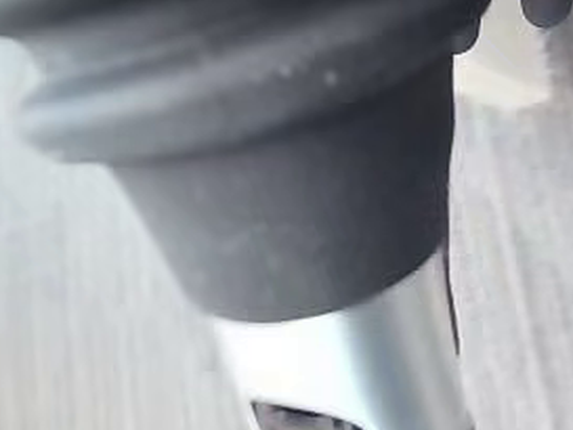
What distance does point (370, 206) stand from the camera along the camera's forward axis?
0.097 meters

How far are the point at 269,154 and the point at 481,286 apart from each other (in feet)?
1.957

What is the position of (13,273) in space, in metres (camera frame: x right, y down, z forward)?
(-0.479, 0.101, 1.210)

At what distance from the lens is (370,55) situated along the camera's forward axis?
0.064m

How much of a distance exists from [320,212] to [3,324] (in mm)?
1252

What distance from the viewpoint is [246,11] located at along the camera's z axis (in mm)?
61

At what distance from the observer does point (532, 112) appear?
589mm

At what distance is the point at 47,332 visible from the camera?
112.4 cm

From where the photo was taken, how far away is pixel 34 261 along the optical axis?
1.163 m

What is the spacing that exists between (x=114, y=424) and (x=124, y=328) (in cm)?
14.1

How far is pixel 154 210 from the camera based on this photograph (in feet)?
0.299

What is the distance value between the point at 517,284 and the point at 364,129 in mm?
576

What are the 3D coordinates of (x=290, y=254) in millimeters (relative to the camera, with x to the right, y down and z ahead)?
(1, 6, 101)

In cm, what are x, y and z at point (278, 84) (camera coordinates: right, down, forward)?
(-0.1, -1.3, 6.2)

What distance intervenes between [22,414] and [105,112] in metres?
1.220

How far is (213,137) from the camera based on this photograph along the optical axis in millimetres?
67

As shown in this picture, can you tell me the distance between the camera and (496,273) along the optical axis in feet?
2.020
